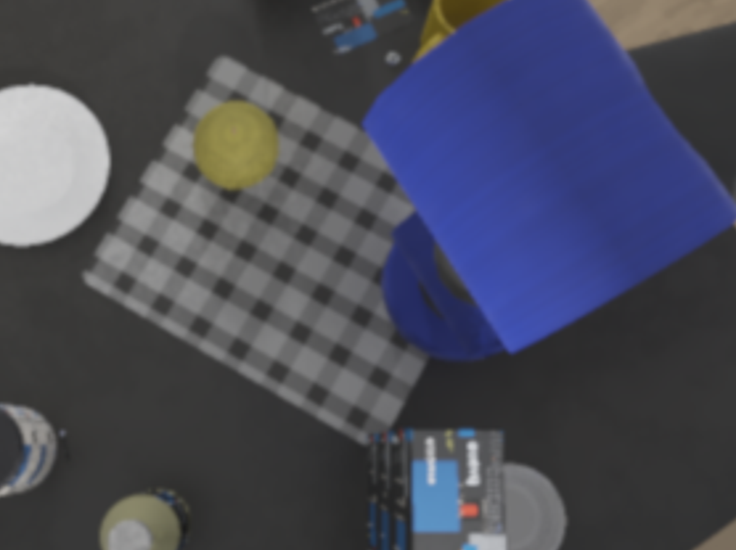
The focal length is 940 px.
* **excess range of the bottle at pixel (144, 532) relative to the spot at (514, 40) (cm):** 30
* **the spot at (424, 308) range from camera (cm):** 83
* **the spot at (480, 445) vs the spot at (348, 25) nearer:** spot at (480, 445)
* **range to the spot at (38, 117) (cm):** 86
* **point-to-point distance the spot at (514, 40)–the bottle at pixel (144, 532) (cm):** 46
* **Euclidean distance the spot at (30, 212) to the spot at (424, 308) (cm):** 37
* **the spot at (319, 226) depth (cm):** 87
